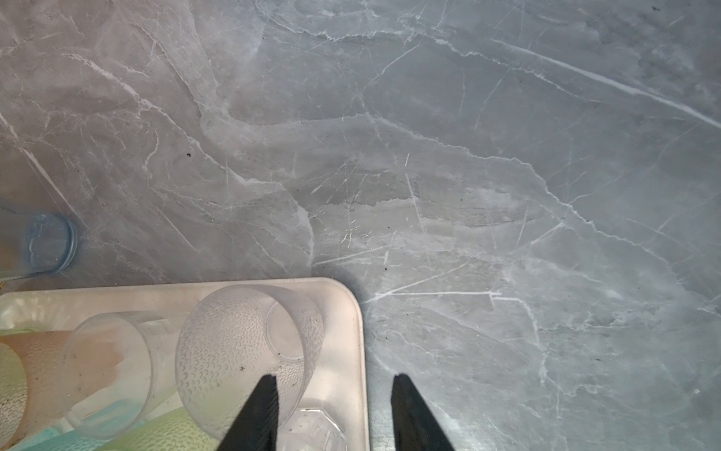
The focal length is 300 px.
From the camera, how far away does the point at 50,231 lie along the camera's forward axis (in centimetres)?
26.3

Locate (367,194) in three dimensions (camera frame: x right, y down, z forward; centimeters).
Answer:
(0.5, -2.6, 26.8)

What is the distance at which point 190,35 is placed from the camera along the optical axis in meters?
0.308

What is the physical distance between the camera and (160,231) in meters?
0.282

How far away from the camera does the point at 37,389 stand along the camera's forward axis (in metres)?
0.192

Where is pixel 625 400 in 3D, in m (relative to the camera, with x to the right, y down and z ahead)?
(0.191, 0.118, 0.232)

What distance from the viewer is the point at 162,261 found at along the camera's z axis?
10.93 inches

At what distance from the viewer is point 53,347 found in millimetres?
212

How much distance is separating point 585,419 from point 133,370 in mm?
318

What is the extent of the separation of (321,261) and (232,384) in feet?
0.401

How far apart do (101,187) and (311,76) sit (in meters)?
0.247

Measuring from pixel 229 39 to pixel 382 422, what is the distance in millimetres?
372

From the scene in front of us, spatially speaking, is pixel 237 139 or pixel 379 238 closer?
pixel 379 238

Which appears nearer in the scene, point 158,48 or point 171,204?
point 171,204

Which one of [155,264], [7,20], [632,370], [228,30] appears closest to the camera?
[632,370]

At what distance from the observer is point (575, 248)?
248 mm

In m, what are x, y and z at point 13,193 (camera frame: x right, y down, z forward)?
(-0.389, -0.033, 0.304)

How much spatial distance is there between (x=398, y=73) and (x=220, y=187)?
200 mm

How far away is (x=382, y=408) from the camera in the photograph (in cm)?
24.5

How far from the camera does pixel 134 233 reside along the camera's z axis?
11.18 inches

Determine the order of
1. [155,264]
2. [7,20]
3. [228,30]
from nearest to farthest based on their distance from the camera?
1. [155,264]
2. [228,30]
3. [7,20]

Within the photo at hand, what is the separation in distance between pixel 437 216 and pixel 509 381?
0.130m

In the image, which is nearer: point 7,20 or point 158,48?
point 158,48
